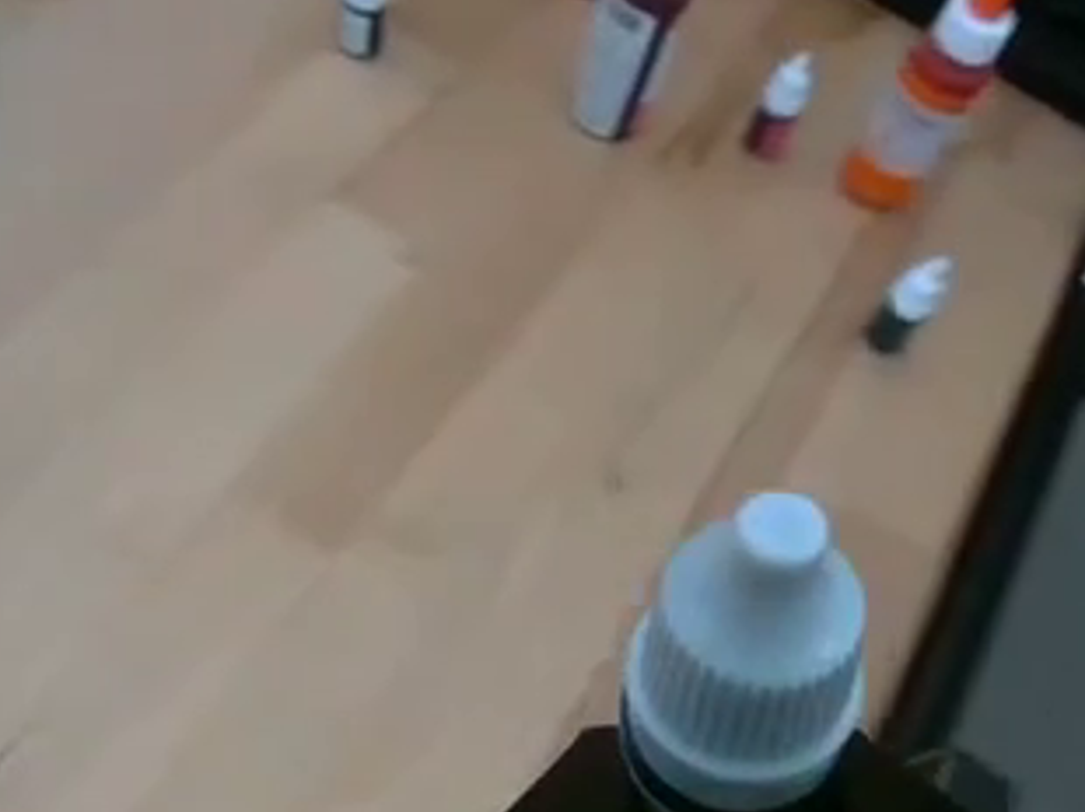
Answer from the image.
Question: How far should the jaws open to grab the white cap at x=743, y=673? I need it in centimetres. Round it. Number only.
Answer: 2

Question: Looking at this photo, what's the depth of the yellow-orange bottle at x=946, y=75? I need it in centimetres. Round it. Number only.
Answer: 46

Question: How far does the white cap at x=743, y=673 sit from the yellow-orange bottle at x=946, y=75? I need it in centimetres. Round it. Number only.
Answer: 46

